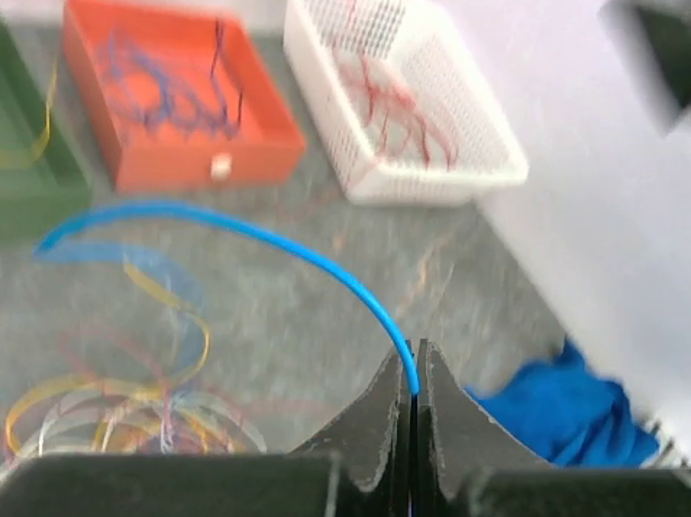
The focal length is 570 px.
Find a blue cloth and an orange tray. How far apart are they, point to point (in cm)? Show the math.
Blue cloth: at (570, 414), depth ≈ 63.9 cm
Orange tray: at (206, 51), depth ≈ 67.1 cm
Gap across the image ≈ 60.0 cm
Depth gap = 67.1 − 63.9 = 3.2 cm
Total distance = √(gap across the image² + depth gap²) = √(60.0² + 3.2²) = 60.1 cm
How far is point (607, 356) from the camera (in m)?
0.804
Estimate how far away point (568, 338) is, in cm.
74.6
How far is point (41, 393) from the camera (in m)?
0.405
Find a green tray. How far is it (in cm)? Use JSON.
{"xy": [0, 204], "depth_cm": 40.3}
